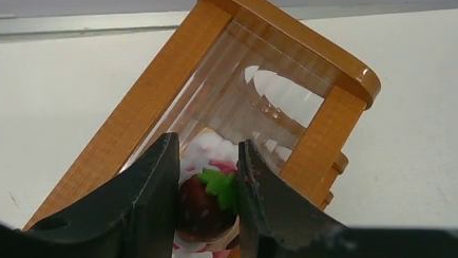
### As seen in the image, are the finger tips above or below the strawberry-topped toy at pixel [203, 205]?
above

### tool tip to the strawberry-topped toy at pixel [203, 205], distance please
around 2.3 cm

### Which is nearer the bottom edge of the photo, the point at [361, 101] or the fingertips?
the fingertips

